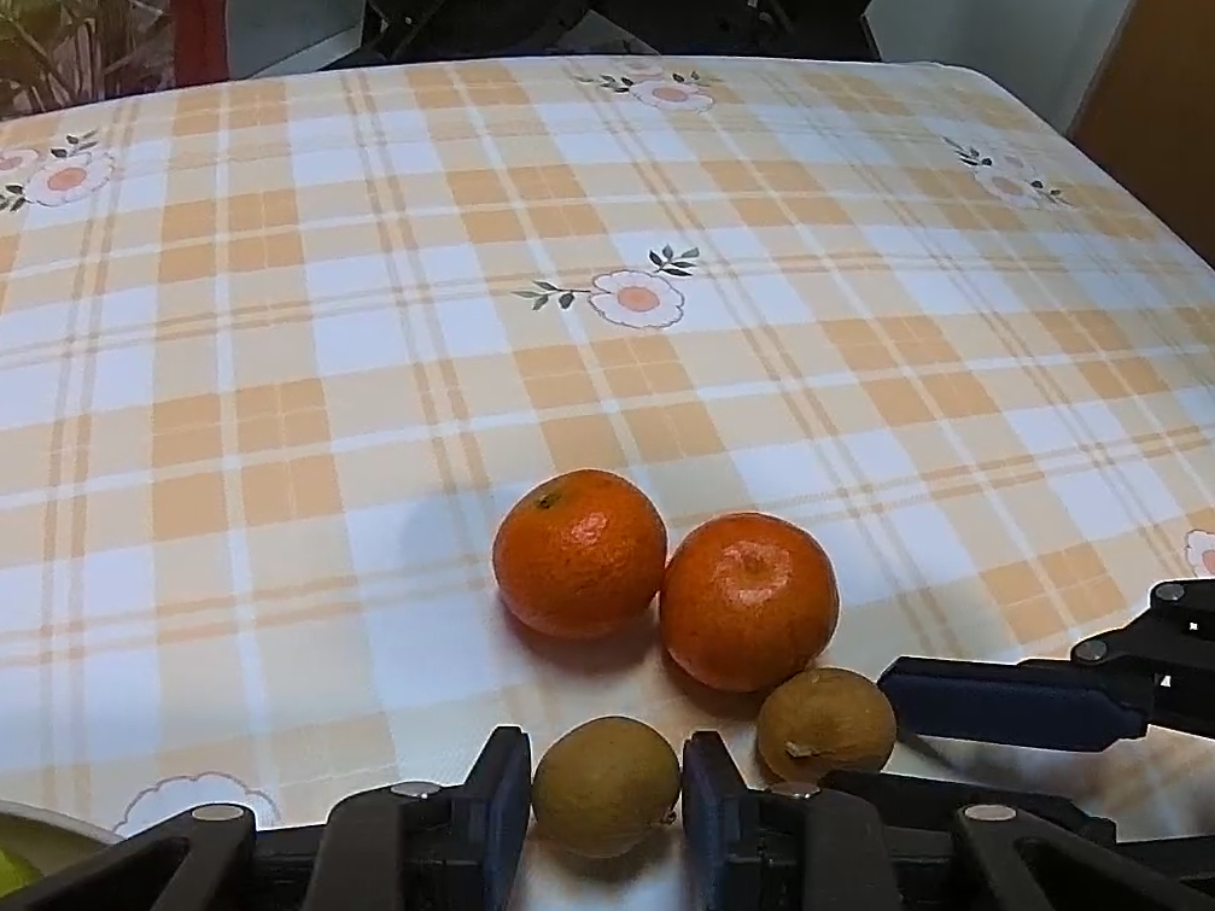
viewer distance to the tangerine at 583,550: 7 in
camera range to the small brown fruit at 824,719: 7 in
